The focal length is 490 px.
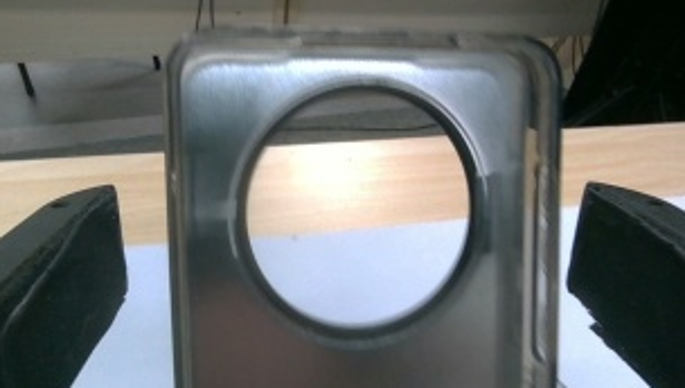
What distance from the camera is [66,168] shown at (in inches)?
11.22

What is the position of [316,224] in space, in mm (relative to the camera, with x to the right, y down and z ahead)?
(-15, 16, 265)

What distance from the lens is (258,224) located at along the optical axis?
0.849 feet

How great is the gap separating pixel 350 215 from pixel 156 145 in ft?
4.111

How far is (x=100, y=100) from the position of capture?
4.984 ft

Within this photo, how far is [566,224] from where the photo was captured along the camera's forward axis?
0.285 m

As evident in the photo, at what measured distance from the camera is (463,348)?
0.301ft

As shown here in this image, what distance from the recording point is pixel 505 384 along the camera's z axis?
0.094 m

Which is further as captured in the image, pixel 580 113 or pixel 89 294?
pixel 580 113

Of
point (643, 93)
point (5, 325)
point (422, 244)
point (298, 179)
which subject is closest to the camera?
point (5, 325)

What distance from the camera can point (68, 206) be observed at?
0.264 ft

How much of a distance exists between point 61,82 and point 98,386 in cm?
170.4

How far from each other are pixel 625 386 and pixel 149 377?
0.187m

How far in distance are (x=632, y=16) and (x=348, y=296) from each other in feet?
4.316

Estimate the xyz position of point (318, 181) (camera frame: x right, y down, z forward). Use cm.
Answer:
(-1.5, -0.8, 30.1)

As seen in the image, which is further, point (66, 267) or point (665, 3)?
point (665, 3)

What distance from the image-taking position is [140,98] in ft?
5.127

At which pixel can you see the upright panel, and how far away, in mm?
(361,276), 231 mm
